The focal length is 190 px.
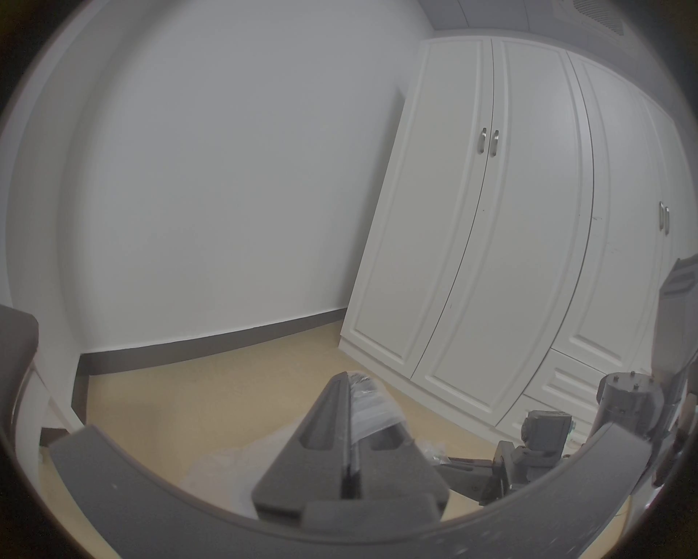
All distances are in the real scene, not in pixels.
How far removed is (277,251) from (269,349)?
1.451 ft

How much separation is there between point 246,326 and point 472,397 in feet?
3.09

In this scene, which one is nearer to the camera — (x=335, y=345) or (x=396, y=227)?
(x=396, y=227)

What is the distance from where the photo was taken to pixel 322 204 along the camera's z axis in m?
0.81

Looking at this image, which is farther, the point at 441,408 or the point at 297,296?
the point at 297,296

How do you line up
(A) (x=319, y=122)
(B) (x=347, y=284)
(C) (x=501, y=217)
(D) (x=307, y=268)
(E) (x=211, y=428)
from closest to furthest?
(E) (x=211, y=428)
(C) (x=501, y=217)
(A) (x=319, y=122)
(D) (x=307, y=268)
(B) (x=347, y=284)

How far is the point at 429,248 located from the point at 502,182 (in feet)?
1.16

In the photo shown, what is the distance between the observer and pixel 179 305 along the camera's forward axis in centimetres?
48.7

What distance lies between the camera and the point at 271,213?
2.108ft

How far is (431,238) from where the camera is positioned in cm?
64.7

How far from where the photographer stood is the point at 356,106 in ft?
2.28

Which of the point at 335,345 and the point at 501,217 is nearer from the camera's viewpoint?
the point at 501,217

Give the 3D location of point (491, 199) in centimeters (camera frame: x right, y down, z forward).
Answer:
(47.8, -26.9, 50.5)

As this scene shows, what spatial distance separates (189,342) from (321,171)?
854mm

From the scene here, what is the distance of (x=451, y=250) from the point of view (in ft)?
1.98

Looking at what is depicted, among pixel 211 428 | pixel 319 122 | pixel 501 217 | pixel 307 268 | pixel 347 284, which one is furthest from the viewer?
pixel 347 284

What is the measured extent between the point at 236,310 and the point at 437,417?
914mm

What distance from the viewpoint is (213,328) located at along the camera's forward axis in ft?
2.00

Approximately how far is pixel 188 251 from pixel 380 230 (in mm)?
705

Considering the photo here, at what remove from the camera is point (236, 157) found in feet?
1.54

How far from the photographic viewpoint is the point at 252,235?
2.037 feet

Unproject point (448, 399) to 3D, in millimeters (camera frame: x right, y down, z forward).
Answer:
(386, 466, 602)

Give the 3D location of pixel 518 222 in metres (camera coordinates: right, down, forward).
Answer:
(0.544, -0.183, 0.458)
